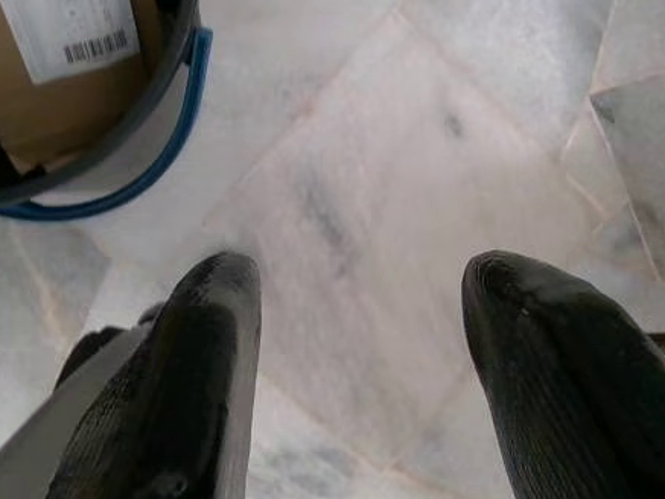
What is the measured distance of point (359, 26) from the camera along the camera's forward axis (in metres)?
0.649

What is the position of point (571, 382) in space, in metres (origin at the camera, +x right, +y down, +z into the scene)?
(0.025, 0.014, 0.068)

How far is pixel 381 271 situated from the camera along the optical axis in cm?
66.2

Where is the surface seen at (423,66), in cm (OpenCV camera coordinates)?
(9.6, -19.6, 65.9)

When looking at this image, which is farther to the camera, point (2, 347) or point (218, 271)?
point (2, 347)

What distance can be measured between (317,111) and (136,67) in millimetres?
214

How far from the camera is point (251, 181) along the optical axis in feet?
2.103

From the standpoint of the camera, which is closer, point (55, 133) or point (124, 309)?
point (55, 133)

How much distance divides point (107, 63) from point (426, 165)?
34.3 centimetres

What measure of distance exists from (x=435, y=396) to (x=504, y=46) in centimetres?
38.1

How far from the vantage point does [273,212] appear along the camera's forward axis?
64.5cm

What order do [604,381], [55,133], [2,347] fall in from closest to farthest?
[604,381] → [55,133] → [2,347]

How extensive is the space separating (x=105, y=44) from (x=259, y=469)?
449 millimetres

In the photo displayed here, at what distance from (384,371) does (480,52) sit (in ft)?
1.166

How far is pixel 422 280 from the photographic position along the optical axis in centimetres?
66.8

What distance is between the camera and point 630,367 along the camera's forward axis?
6.7 centimetres

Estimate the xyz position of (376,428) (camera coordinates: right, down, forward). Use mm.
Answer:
(45, 189, 669)

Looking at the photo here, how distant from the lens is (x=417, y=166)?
0.663 m

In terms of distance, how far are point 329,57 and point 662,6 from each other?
1.201 ft

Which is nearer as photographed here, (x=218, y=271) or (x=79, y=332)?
(x=218, y=271)

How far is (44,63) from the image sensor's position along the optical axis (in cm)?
45.1

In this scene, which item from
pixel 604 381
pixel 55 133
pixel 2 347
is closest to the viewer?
pixel 604 381

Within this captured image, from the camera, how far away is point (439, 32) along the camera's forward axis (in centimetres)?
66.0
